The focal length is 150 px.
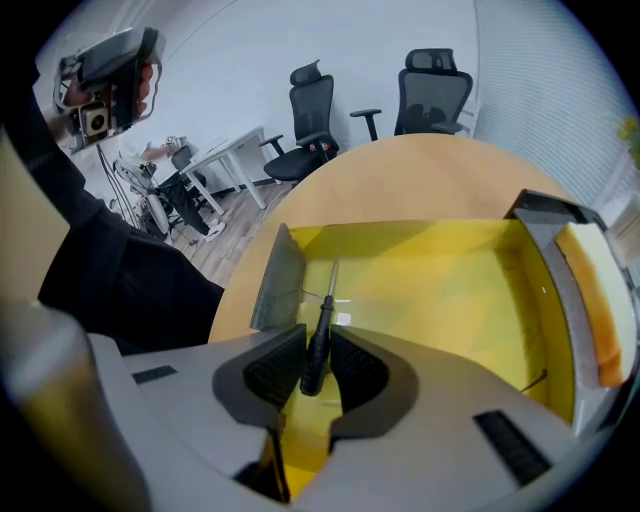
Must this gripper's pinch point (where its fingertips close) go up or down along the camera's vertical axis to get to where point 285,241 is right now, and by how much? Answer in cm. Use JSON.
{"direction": "up", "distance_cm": 6.1}

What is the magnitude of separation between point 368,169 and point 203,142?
230.9 centimetres

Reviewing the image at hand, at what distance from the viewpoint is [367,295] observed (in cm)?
12.7

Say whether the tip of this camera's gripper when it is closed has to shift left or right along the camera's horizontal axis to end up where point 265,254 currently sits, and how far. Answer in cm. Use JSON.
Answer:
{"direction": "left", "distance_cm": 6.2}

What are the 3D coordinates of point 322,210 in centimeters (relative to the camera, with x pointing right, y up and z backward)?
(0.3, 5.7, -20.5)

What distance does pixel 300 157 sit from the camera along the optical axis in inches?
42.84

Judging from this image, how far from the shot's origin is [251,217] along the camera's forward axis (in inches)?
60.40

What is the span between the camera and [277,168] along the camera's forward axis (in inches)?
42.01

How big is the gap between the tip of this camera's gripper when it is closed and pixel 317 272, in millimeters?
55

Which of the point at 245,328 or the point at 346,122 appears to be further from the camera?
the point at 346,122

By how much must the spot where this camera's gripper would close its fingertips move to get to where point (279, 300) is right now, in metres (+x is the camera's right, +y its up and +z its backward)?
(-0.023, 0.016, 0.000)

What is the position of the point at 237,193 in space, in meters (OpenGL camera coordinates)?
(-1.225, 0.860, -1.984)

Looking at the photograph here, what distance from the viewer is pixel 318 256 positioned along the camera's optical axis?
15.4 centimetres

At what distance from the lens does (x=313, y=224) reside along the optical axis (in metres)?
0.19

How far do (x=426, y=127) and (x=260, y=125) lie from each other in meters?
1.52

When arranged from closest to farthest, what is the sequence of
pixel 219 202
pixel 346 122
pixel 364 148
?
pixel 364 148
pixel 346 122
pixel 219 202

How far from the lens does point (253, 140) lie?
140.6cm

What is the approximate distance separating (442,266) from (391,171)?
188mm

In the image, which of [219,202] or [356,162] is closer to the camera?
[356,162]

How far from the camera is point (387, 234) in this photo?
4.64 inches

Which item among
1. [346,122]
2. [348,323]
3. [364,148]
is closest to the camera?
[348,323]

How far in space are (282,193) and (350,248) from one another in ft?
5.75

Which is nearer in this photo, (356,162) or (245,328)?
(245,328)

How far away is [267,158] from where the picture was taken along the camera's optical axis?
1.59 m

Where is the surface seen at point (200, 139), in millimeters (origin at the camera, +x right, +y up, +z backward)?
(-1520, 1424, -1332)

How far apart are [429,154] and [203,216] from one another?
2.54 metres

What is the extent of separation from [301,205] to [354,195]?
8.1 cm
